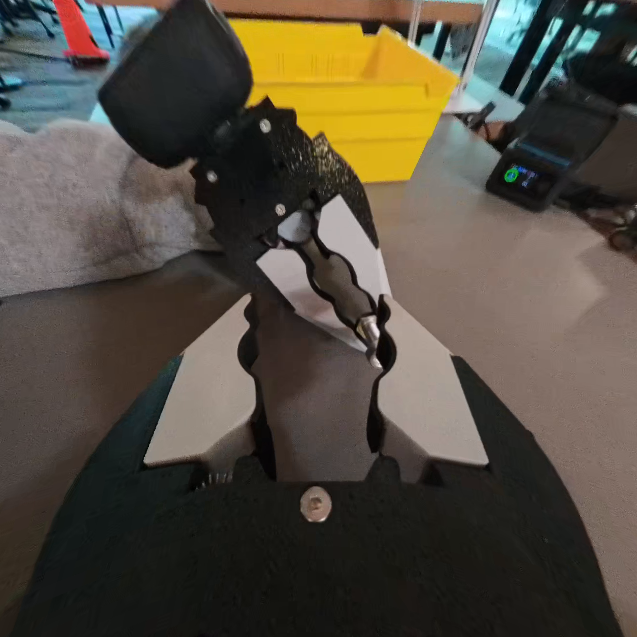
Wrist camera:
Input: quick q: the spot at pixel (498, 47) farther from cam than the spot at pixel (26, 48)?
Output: Yes
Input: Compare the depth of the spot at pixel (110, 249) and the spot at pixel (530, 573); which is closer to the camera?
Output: The spot at pixel (530, 573)
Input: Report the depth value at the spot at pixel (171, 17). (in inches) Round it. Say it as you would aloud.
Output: Three inches
